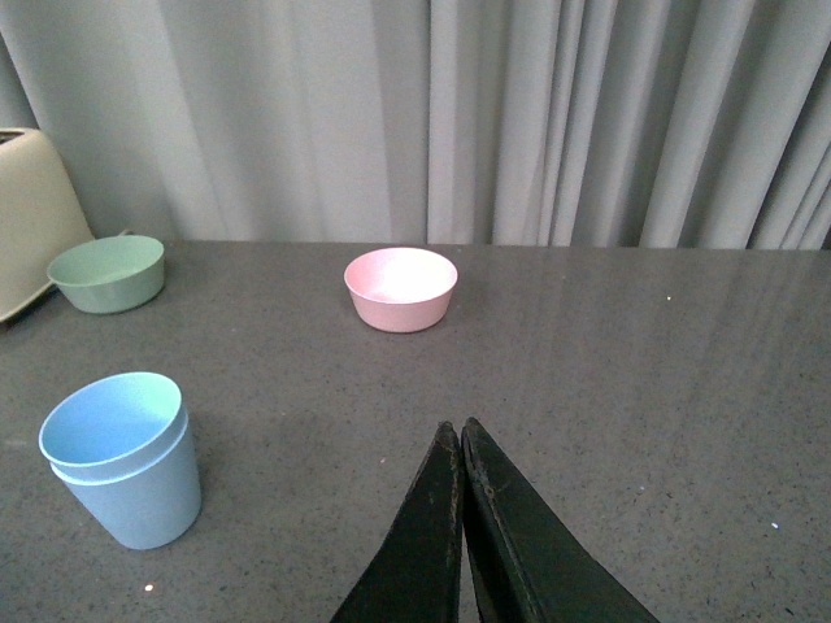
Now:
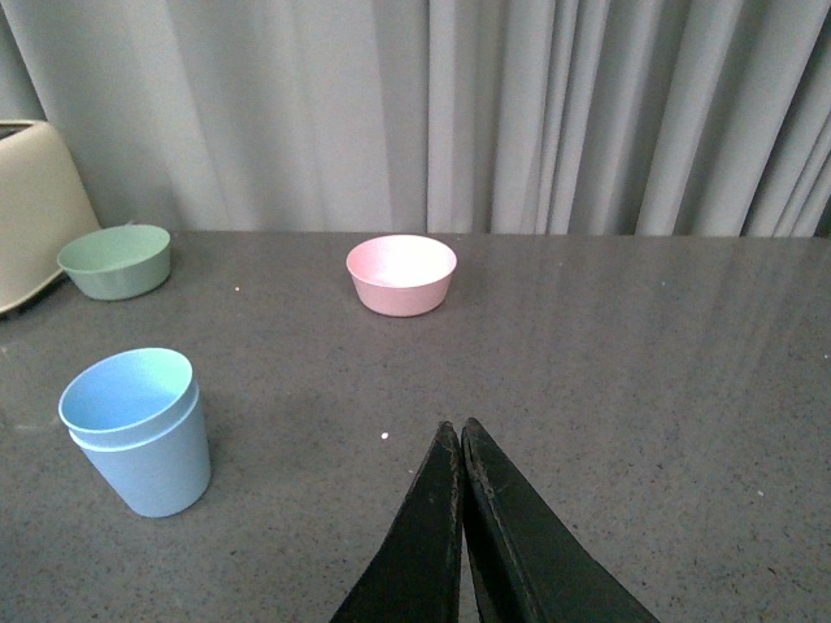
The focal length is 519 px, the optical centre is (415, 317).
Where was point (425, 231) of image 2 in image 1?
[425, 242]
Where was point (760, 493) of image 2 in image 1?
[774, 525]
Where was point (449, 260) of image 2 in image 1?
[450, 274]
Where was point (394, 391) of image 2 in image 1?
[392, 412]
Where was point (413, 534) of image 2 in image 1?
on the gripper
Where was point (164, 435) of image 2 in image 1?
[150, 467]
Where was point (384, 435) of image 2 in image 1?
[383, 460]
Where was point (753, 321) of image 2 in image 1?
[762, 338]
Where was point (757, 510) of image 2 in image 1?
[772, 544]
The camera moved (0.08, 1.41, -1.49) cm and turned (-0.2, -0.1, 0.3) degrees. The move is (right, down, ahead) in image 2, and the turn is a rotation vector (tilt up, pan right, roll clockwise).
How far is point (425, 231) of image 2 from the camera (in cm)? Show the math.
Same point in image 1: (425, 242)
Lens distortion: small
Without the rotation = (425, 242) rotated by (0.2, 0.1, -0.3) degrees = (426, 240)
Shift in y = 240 - 231 = 9 px, too small to triangulate
Depth by eye ≈ 74.8 cm
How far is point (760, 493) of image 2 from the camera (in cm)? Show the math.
Same point in image 1: (774, 525)
Lens distortion: small
Without the rotation = (774, 525) rotated by (0.2, 0.1, -0.3) degrees = (776, 521)
Shift in y = 521 - 493 = 28 px
Pixels from centre = 521 - 317 = 204 px
Depth = (focal length · move down - pixels from centre · move ahead) / shift = (519 · 1.41 - 204 · (-1.49)) / 28 = (731.79 - (-303.96)) / 28 = 1035.75 / 28 = 37.0 cm
